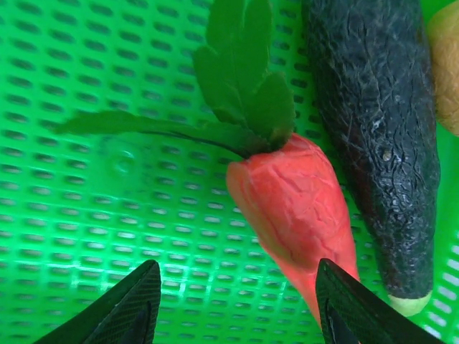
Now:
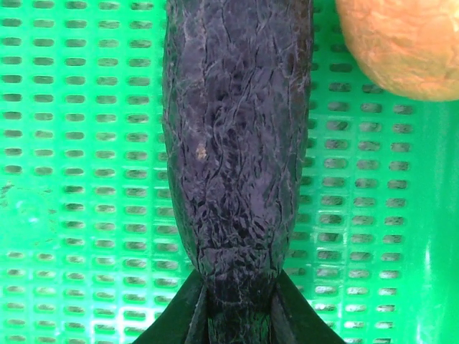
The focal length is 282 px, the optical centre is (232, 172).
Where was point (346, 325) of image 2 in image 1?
hidden
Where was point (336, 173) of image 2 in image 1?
hidden
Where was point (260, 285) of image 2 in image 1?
on the gripper
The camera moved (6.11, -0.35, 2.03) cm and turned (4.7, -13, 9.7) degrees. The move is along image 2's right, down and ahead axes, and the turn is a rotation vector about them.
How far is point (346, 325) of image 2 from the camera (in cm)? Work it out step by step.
In image 1: hidden, so can't triangulate
Depth by eye ≈ 10.6 cm
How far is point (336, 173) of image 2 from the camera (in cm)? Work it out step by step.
In image 1: hidden, so can't triangulate
Depth by eye ≈ 10.1 cm
